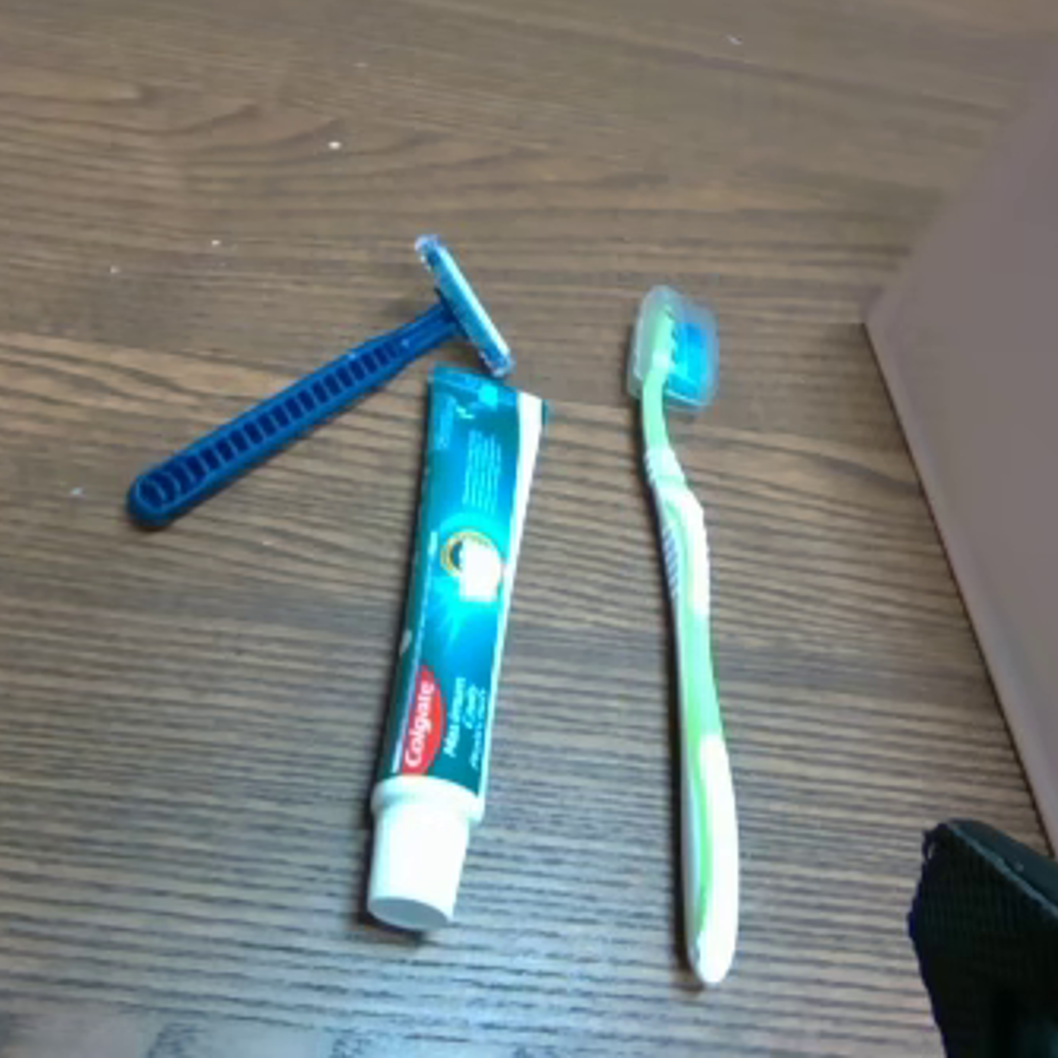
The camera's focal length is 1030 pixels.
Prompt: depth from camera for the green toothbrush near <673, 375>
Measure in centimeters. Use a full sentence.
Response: The z-distance from the camera to the green toothbrush near <673, 375> is 29.9 cm.

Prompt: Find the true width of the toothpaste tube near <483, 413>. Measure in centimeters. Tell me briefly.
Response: The width of the toothpaste tube near <483, 413> is 2.0 cm.

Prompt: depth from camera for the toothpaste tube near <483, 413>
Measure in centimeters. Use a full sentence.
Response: The toothpaste tube near <483, 413> is at a depth of 26.7 cm.

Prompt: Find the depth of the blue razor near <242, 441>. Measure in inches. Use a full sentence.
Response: The distance between the lens and the blue razor near <242, 441> is 10.0 in.

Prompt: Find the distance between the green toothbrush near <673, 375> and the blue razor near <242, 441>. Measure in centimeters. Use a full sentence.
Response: Taking depth into account, the green toothbrush near <673, 375> and the blue razor near <242, 441> are 12.7 cm apart.

